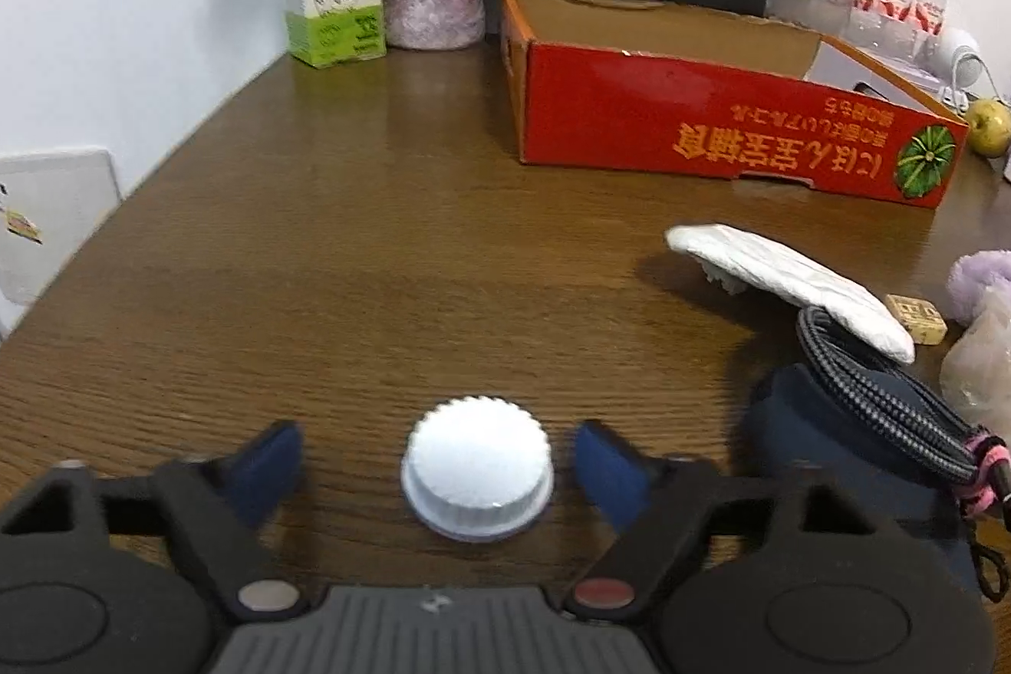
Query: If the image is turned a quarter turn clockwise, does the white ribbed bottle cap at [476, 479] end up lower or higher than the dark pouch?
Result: Higher
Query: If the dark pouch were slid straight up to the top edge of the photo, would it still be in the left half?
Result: No
